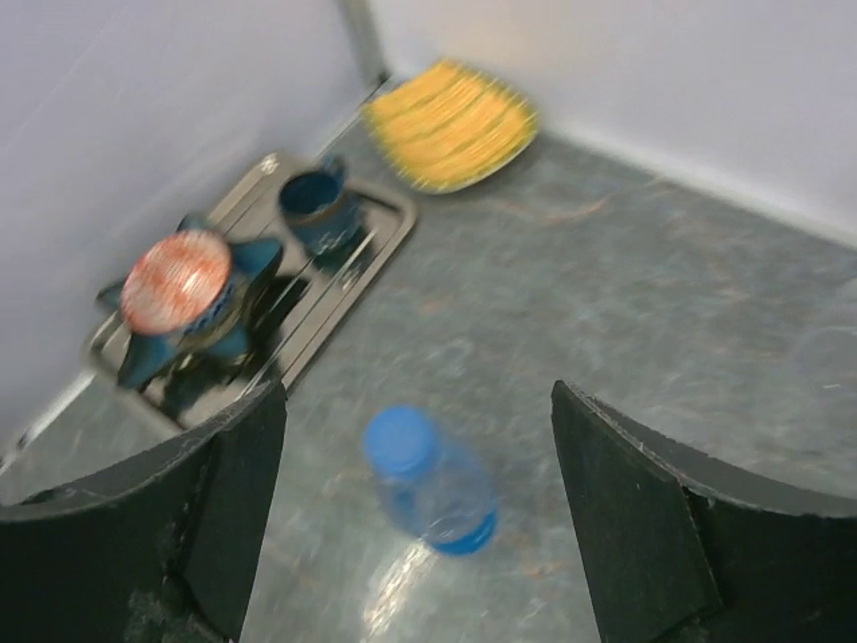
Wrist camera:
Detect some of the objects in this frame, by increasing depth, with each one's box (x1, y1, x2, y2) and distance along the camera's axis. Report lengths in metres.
blue plastic bottle: [363, 406, 497, 556]; 0.257 m
clear glass: [376, 437, 495, 555]; 0.286 m
clear glass: [791, 280, 857, 427]; 0.433 m
metal tray: [84, 153, 416, 437]; 0.564 m
dark blue mug: [279, 157, 360, 256]; 0.576 m
yellow striped plate: [362, 59, 538, 194]; 0.639 m

